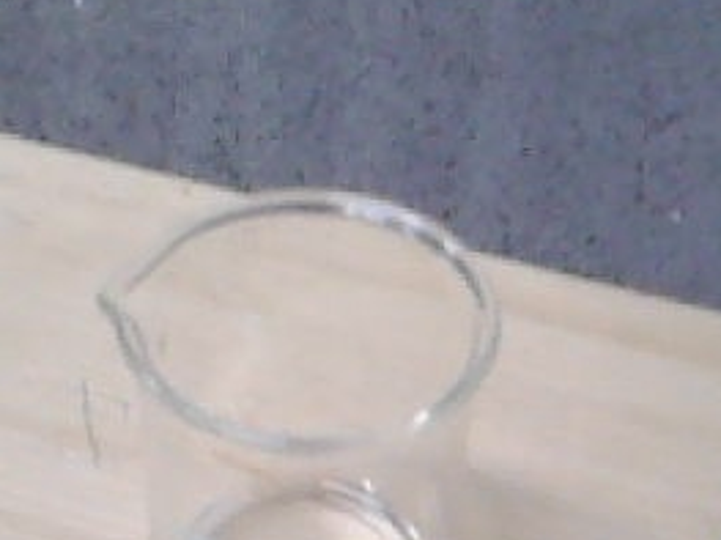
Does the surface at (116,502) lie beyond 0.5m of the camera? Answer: Nope.
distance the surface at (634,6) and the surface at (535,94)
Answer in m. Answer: Roughly 0.067m.
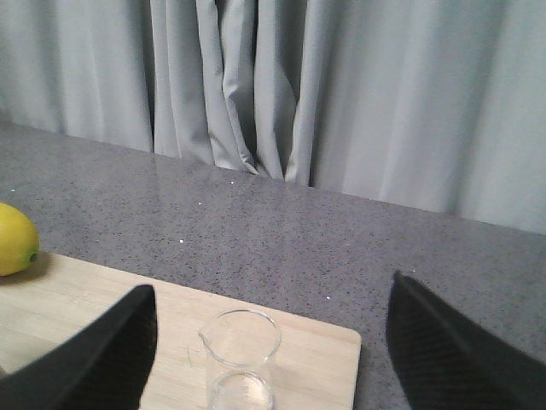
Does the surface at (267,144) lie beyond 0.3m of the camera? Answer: Yep.
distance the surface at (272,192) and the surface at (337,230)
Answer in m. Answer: Roughly 0.134m.
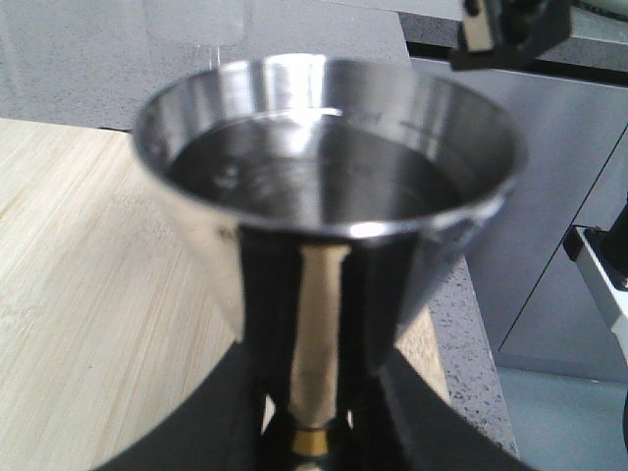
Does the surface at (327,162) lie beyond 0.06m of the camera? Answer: Yep.
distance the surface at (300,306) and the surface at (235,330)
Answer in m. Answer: Roughly 0.021m.
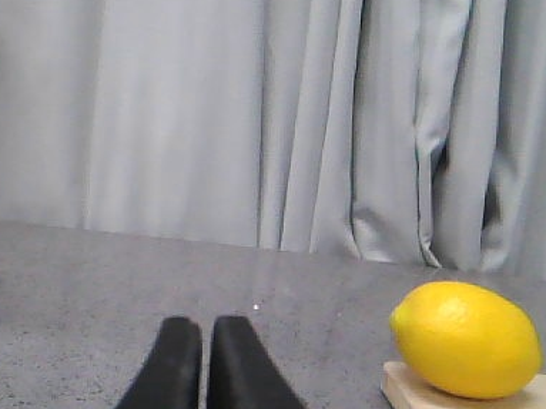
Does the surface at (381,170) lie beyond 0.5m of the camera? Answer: Yep.
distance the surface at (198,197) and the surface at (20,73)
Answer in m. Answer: Roughly 0.237m.
